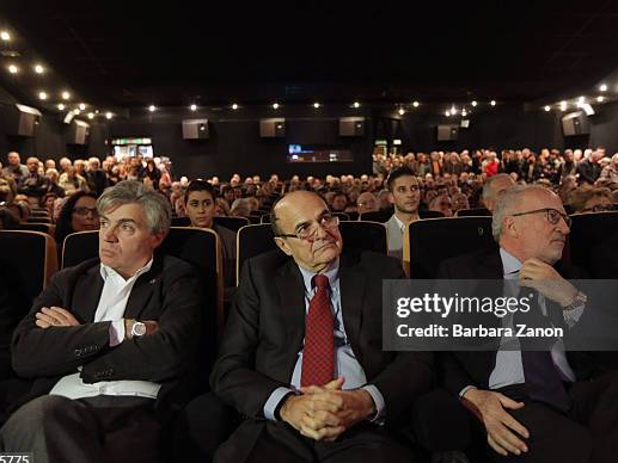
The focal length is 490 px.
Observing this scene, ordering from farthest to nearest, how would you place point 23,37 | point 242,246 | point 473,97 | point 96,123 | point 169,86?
point 96,123 > point 473,97 > point 169,86 > point 23,37 > point 242,246

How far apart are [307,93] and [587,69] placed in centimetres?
758

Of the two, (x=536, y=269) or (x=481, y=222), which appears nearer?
(x=536, y=269)

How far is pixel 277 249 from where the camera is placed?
2.21 m

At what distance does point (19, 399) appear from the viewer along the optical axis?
1.79 m

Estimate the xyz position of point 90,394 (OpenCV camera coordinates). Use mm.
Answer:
(-776, 579, 1750)

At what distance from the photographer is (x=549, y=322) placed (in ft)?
5.60

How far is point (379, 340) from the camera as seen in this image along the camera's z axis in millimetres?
1765

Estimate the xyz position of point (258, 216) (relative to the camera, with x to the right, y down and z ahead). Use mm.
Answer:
(-564, -168, 5530)

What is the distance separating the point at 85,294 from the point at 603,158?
47.8ft

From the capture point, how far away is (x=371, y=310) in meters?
1.79

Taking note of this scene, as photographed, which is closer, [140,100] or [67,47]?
[67,47]

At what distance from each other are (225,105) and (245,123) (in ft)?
3.34

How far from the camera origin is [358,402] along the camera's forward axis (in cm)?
152

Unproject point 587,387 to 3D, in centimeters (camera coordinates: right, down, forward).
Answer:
(91, 51, 158)

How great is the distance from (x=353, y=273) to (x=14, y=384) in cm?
135

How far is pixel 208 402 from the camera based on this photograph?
1.60m

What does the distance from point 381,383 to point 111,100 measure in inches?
647

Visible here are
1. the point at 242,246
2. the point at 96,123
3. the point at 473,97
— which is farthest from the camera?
the point at 96,123

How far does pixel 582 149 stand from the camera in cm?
1676

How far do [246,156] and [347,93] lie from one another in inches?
187

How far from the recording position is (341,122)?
17.5m

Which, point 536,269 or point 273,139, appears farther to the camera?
point 273,139
